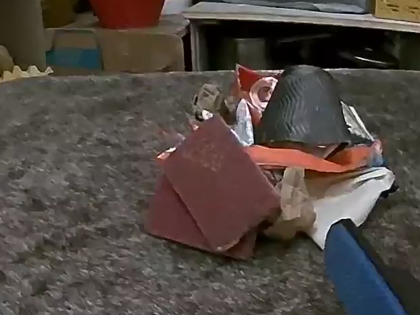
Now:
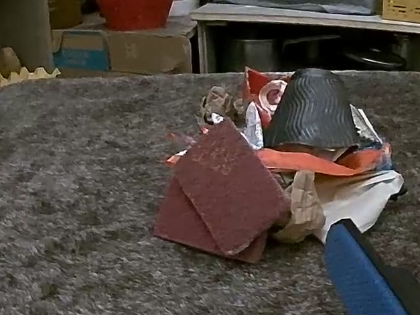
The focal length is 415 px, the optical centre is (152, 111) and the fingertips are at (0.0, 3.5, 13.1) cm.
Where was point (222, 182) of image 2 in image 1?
[212, 178]
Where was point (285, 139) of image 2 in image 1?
[276, 136]
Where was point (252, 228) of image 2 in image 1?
[242, 225]
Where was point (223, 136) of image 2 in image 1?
[213, 133]
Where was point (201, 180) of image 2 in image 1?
[191, 177]
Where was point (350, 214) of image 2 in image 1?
[344, 211]
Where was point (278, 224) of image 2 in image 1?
[268, 221]
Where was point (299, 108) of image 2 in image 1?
[289, 105]
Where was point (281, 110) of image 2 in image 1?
[271, 107]
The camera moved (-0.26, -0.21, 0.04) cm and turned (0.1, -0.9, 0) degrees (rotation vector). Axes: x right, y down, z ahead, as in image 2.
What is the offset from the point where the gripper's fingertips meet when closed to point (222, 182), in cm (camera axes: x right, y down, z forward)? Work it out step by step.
Match in image 1: (212, 178)
Lens distortion: small
With the camera's turn undone = (212, 178) rotated by (-0.1, 0.9, 0) degrees = (219, 179)
Shift in x = 219 - 222 = -3 px, too small to triangulate
Depth by eye ~ 27.3 cm
Right of the camera = (x - centre x) * depth / focal length = (222 - 152) * 27.3 / 415 = 4.6 cm
Down from the camera = (y - centre y) * depth / focal length = (182 - 111) * 27.3 / 415 = 4.7 cm
Offset = (right, down, depth) - fingertips = (4.6, 4.7, 27.3) - (0.0, 3.5, 13.1) = (4.6, 1.2, 14.2) cm
Is that point where the fingertips would close? no
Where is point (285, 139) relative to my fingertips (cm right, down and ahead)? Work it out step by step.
Match in image 1: (276, 136)
Lens distortion: small
With the camera's turn undone = (276, 136) rotated by (-0.1, 0.9, 0) degrees = (283, 137)
Shift in x = 283 - 285 = -2 px, too small to triangulate
Depth by eye ~ 33.1 cm
Right of the camera ~ 11.0 cm
Down from the camera ~ 2.3 cm
Offset = (right, down, depth) - fingertips = (11.0, 2.3, 33.1) - (0.0, 3.5, 13.1) = (11.0, -1.2, 20.0) cm
Is that point where the fingertips would close? no
